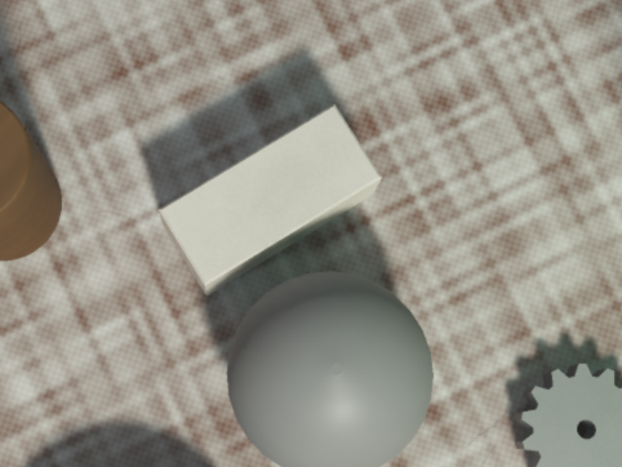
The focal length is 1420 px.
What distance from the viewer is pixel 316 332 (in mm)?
433

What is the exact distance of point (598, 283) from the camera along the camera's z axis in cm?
50.5

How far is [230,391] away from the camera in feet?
1.485

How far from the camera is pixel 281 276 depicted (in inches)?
19.66

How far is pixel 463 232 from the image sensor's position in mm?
505

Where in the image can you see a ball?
[329,376]

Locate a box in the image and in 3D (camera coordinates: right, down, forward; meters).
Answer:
(270, 199), at (-0.013, -0.011, 0.469)

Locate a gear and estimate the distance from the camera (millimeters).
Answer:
(600,437), 483 millimeters

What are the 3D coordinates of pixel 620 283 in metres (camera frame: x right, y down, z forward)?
(0.109, 0.017, 0.506)

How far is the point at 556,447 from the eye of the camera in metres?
0.481

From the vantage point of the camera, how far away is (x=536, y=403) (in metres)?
0.486

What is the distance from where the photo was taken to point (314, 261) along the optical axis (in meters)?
0.501
